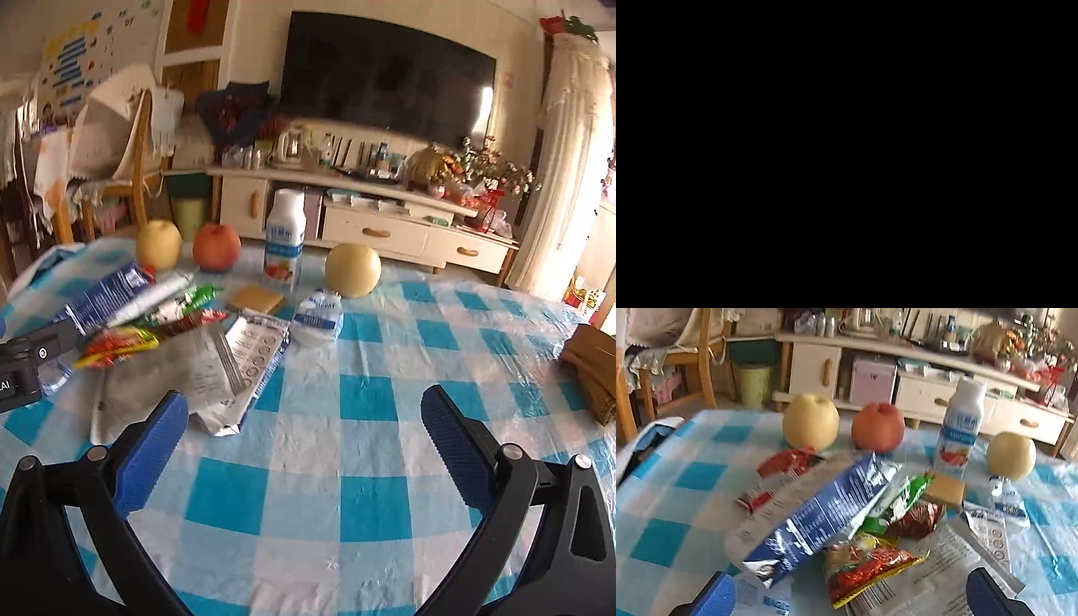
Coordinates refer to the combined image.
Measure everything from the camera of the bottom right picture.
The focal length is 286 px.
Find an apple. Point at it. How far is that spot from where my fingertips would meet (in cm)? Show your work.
Where the fingertips would meet: at (853, 567), depth ≈ 13.1 cm
Apple: at (878, 426), depth ≈ 37.6 cm
Ahead = object depth - fingertip depth = 37.6 - 13.1 = 24.5 cm
Right of the fingertips ≈ 3.4 cm
Down from the fingertips ≈ -12.4 cm
Total distance = √(ahead² + right² + down²) = √(24.5² + 3.4² + (-12.4)²) = 27.7 cm
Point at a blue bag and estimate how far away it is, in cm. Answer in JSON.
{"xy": [815, 520], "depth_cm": 19.9}
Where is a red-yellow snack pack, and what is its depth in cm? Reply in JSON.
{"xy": [870, 562], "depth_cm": 19.1}
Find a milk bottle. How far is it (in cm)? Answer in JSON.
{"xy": [963, 433], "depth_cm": 35.3}
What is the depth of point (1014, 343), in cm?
131.5
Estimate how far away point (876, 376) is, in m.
1.300
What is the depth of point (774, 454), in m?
0.341
